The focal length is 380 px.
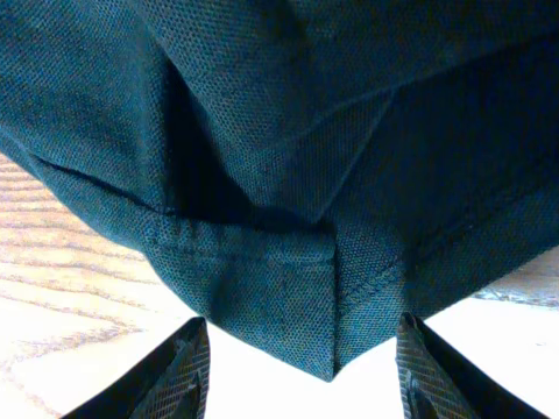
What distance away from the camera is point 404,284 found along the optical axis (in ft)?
0.298

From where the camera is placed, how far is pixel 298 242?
0.093 m

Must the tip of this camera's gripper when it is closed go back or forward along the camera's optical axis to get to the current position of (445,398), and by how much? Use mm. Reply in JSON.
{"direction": "back", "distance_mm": 31}

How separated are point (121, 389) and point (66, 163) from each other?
59 mm

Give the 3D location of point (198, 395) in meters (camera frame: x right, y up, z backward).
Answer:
(-0.018, -0.042, -0.087)

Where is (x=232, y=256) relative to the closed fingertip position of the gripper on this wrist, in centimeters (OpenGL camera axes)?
(-1.7, 2.3, 0.0)

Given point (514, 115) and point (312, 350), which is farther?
point (312, 350)

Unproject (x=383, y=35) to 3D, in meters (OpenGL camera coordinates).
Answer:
(0.020, 0.034, -0.071)

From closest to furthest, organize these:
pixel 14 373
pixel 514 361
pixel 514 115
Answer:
1. pixel 514 115
2. pixel 514 361
3. pixel 14 373

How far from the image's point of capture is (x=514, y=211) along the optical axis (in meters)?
0.077

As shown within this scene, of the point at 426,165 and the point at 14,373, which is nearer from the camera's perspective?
the point at 426,165

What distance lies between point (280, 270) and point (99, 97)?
6.1cm

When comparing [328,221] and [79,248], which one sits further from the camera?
[79,248]

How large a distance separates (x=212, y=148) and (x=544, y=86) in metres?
0.073

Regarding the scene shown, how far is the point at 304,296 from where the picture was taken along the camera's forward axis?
3.76 inches

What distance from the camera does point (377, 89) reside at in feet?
0.252

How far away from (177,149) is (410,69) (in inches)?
2.15

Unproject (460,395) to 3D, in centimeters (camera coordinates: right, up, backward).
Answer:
(2.9, -2.9, -5.8)

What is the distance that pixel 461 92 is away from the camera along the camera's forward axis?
0.076m

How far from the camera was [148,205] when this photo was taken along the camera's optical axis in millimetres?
93

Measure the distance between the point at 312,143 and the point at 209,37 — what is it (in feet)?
0.102

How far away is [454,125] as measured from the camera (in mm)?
78

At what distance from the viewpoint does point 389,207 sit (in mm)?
87

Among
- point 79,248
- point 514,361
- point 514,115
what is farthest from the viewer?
point 79,248

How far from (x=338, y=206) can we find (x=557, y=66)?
0.052 m

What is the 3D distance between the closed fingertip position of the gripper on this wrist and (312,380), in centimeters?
3.7

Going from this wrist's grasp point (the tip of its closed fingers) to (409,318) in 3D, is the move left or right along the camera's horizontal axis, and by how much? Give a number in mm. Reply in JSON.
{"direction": "right", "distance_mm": 25}
